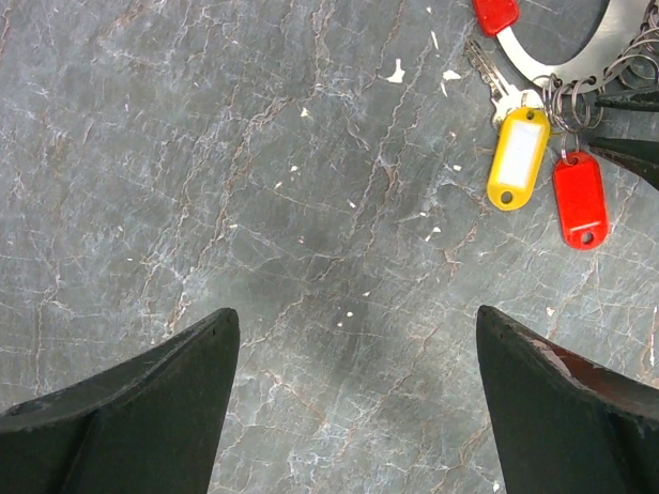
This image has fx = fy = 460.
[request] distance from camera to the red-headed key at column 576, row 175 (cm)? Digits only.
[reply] 22.0
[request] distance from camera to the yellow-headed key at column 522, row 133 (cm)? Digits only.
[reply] 21.5
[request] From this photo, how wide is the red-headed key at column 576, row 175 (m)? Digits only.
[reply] 0.023
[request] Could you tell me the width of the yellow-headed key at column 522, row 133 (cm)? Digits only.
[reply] 2.2
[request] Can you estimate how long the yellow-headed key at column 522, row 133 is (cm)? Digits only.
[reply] 4.9
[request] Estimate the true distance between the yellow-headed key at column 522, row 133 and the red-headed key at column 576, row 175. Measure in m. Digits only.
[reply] 0.034
